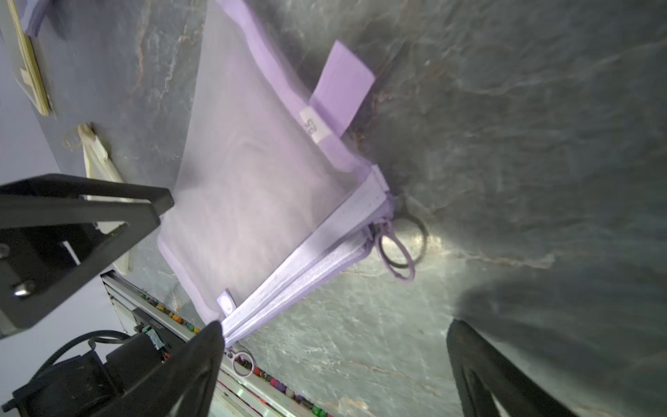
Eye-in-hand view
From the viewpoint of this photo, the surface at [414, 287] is 110 millimeters away.
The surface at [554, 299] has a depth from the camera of 81 millimeters.
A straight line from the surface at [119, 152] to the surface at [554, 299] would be 376 millimeters long.
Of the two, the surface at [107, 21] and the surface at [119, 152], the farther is the surface at [119, 152].
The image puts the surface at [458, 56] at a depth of 76 millimeters.
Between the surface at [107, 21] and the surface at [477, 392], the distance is 329 millimeters.
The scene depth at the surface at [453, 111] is 81 millimeters.
